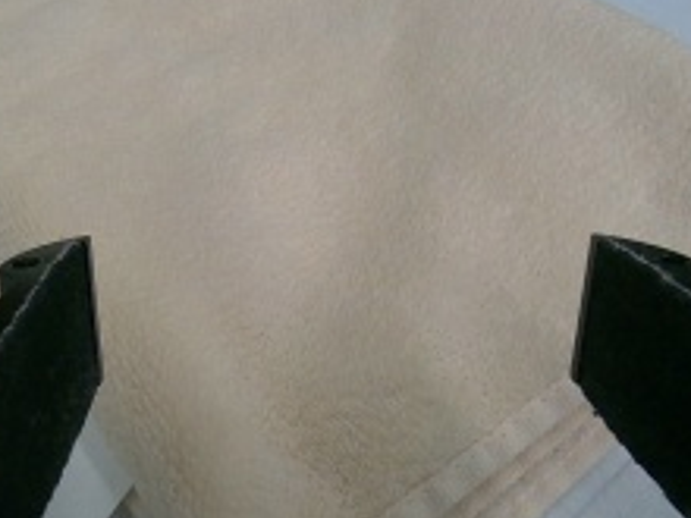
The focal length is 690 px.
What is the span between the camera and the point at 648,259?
0.093 meters

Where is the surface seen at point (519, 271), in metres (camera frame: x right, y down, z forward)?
(0.039, 0.003, 0.162)

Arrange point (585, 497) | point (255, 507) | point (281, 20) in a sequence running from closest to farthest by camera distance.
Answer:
point (255, 507) < point (585, 497) < point (281, 20)

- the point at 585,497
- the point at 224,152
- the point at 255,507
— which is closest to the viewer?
the point at 255,507

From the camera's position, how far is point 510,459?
0.440 feet

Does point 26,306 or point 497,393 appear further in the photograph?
point 497,393

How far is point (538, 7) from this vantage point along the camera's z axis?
0.201 metres

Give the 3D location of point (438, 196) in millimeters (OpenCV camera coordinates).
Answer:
(23, -16, 176)

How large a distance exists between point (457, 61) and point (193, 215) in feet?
0.290

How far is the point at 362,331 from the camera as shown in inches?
6.02

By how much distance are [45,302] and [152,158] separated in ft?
0.335

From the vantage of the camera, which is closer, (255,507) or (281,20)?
(255,507)

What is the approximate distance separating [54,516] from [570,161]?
14.4cm

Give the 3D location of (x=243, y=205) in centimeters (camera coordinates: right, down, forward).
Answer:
(-2.6, -1.4, 17.2)

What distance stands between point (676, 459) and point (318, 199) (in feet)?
0.354

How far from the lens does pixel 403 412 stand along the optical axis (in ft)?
0.464

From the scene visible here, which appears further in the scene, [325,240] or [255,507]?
[325,240]

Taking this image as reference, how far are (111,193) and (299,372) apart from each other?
2.65 inches

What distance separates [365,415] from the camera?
140mm

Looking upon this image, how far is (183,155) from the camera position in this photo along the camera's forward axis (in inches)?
7.04

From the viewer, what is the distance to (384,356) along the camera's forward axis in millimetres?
149

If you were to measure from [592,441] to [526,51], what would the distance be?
0.343 feet

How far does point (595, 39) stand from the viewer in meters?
0.192
